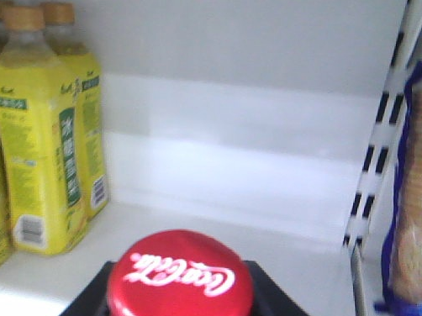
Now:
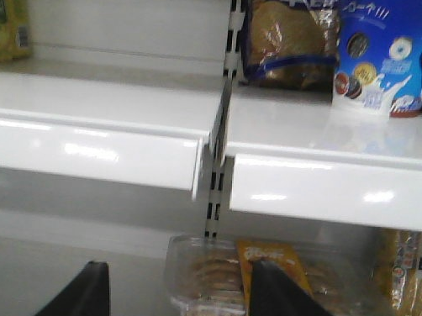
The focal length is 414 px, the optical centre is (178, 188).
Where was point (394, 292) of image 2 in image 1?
out of view
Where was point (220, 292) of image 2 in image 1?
out of view
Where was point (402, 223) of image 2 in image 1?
out of view
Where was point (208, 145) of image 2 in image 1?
out of view
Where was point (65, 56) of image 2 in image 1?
[147, 201]
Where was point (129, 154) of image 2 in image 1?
out of view
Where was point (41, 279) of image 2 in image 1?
out of view
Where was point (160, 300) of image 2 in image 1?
out of view
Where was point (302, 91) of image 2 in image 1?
out of view
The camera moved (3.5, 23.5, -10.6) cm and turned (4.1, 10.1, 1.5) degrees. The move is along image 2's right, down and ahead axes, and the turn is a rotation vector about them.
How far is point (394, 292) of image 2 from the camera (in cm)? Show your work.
Same point in image 1: out of view, so can't triangulate
Depth ≈ 52.9 cm
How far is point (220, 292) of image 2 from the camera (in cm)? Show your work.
Same point in image 1: out of view, so can't triangulate
Depth ≈ 45.0 cm
